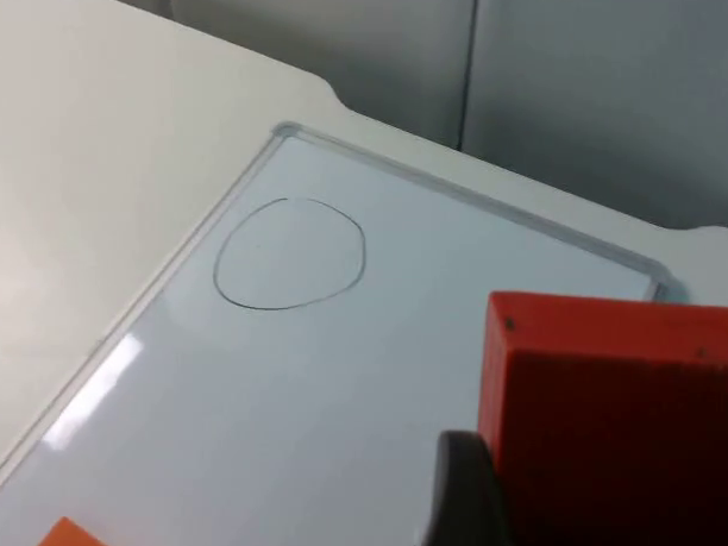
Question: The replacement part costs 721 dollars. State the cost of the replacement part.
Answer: The replacement part costs 721 dollars.

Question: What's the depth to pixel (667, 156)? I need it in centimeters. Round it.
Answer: 68cm

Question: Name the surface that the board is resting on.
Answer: A pale, off-white tabletop

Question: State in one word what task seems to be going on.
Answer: Drawing

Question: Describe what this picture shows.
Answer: A whiteboard with a hand-drawn loop on it lies on a pale surface, with a large red object close to the camera at the right and a bit of something orange at the bottom left.

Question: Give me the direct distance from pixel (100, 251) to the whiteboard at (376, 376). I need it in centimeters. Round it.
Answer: 28cm

